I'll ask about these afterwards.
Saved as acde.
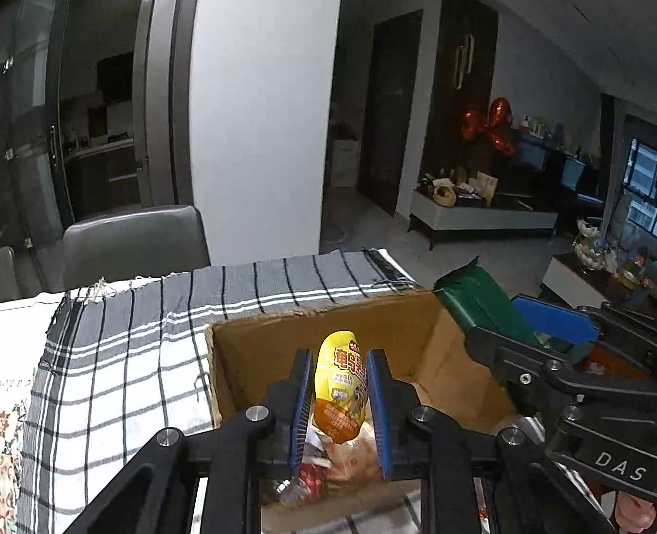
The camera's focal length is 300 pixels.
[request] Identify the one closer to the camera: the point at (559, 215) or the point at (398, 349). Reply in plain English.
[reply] Between the point at (559, 215) and the point at (398, 349), the one more in the foreground is the point at (398, 349).
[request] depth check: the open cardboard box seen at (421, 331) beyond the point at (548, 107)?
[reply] No.
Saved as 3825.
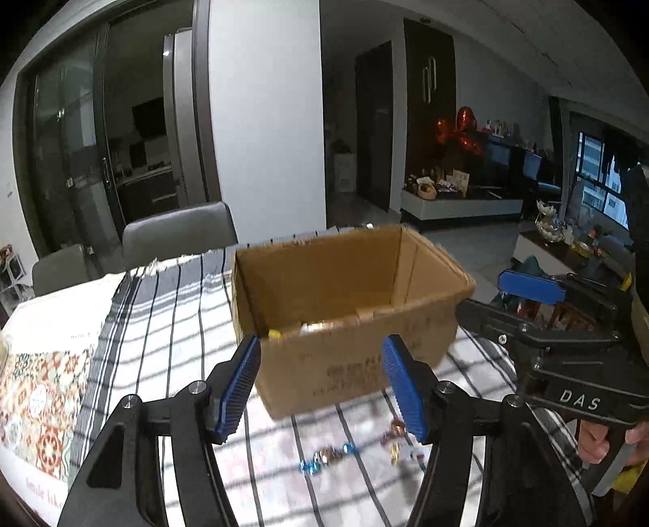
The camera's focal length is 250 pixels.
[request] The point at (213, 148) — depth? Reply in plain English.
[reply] The camera is separated from the point at (213, 148) by 3.6ft.
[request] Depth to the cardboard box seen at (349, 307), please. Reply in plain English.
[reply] The cardboard box seen at (349, 307) is at a depth of 1.3ft.
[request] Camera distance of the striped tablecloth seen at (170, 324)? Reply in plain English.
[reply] The depth of the striped tablecloth seen at (170, 324) is 1.3ft.
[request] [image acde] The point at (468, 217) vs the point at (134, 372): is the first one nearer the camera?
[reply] No.
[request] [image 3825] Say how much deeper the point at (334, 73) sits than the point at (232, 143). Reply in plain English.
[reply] Along the optical axis, the point at (334, 73) is offset behind the point at (232, 143) by 5.5ft.
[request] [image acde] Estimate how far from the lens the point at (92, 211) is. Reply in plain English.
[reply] Seen from the camera, the point at (92, 211) lies at a depth of 8.3ft.
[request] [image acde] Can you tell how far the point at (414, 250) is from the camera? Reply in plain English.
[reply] The camera sees the point at (414, 250) at a depth of 7.6ft.
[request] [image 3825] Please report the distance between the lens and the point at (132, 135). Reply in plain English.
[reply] Looking through the camera, the point at (132, 135) is about 7.6ft away.
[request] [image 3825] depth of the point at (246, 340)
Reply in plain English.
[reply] The distance between the lens and the point at (246, 340) is 0.4ft.
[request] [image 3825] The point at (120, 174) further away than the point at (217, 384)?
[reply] Yes.
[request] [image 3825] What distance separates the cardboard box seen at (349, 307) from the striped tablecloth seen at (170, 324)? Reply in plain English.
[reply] From the cardboard box seen at (349, 307) to the striped tablecloth seen at (170, 324) it is 1.1ft.
